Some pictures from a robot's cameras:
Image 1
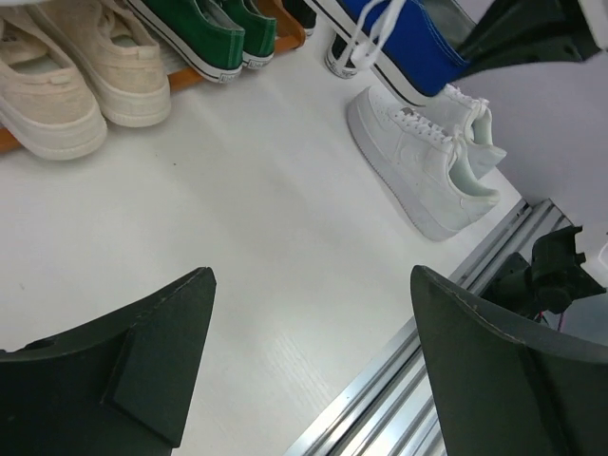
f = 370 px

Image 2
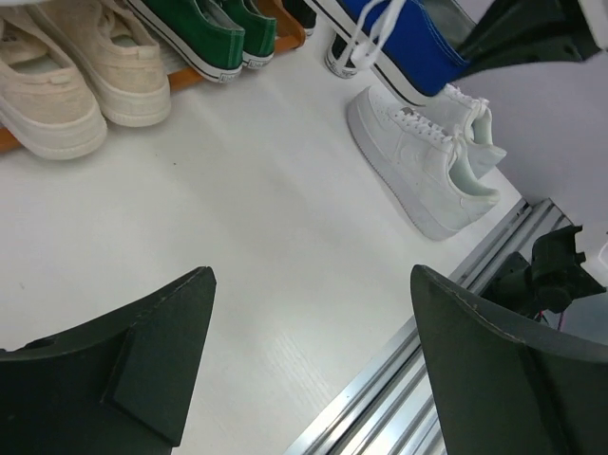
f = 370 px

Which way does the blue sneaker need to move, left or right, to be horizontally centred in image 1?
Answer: left
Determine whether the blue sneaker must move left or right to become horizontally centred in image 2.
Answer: left
